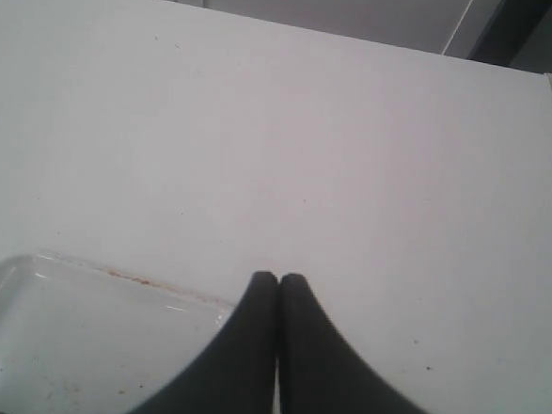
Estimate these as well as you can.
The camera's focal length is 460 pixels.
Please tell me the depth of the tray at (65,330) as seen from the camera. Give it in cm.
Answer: 32.5 cm
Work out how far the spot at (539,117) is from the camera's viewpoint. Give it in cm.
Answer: 48.3 cm
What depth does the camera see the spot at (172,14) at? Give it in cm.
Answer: 52.0 cm
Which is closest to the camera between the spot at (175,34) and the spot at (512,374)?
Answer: the spot at (512,374)
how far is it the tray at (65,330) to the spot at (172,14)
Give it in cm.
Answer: 36.1 cm
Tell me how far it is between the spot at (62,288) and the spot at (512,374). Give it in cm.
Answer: 32.7 cm
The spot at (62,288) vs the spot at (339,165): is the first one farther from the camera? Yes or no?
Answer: no
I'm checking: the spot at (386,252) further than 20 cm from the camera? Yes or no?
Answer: yes
